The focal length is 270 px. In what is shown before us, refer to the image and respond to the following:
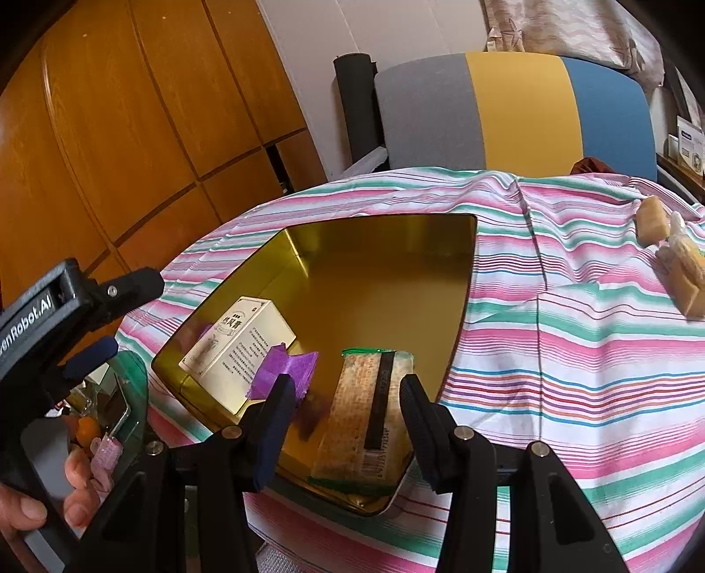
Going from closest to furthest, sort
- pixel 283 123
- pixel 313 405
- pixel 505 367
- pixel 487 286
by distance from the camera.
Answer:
1. pixel 505 367
2. pixel 313 405
3. pixel 487 286
4. pixel 283 123

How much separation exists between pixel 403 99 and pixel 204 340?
1032mm

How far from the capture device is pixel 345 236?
35.1 centimetres

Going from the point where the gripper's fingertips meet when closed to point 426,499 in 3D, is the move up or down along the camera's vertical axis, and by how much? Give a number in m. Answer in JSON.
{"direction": "down", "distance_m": 0.077}

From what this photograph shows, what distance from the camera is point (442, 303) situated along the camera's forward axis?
24.4cm

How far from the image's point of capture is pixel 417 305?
253 millimetres

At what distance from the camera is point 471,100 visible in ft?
2.108

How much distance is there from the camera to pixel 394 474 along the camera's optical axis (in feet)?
0.407

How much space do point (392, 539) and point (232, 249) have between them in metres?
0.578

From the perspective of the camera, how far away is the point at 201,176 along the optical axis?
2.549 feet

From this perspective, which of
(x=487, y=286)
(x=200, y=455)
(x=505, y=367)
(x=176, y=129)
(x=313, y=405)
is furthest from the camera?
(x=176, y=129)

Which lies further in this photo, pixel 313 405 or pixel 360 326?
pixel 360 326

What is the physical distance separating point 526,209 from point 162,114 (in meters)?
1.040

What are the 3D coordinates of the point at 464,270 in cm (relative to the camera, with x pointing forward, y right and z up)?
(26.8, 12.6, 4.0)

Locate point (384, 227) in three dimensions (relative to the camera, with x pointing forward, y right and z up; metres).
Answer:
(0.315, 0.046, 0.098)

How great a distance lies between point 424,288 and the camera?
267 mm

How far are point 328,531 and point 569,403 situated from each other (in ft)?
0.595

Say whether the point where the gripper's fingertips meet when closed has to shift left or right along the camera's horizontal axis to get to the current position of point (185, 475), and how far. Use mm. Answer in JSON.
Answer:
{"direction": "left", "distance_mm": 50}

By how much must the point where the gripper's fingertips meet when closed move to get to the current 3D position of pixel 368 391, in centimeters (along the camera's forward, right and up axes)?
(4.1, 1.3, -1.8)

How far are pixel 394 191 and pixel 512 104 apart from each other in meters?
0.652

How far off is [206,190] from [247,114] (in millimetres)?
413

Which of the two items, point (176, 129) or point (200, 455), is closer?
point (200, 455)

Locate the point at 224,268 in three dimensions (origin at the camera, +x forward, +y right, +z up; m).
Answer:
(0.485, -0.236, 0.078)

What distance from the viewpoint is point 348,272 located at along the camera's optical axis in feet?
1.087

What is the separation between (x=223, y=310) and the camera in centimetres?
31.4

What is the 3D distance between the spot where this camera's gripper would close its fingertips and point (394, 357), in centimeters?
6.7

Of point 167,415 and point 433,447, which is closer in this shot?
point 433,447
